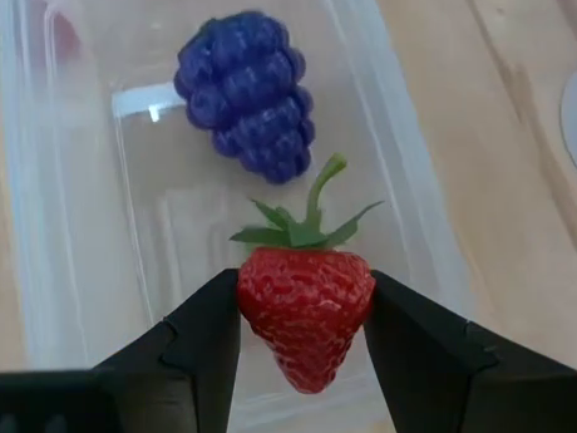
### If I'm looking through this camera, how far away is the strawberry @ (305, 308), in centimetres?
8.7

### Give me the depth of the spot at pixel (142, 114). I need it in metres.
0.178

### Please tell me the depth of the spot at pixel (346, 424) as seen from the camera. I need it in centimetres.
15.8

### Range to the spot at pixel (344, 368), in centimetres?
16.4

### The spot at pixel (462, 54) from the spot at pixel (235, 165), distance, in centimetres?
12.8

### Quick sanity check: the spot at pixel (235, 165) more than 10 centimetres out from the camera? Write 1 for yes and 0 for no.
1

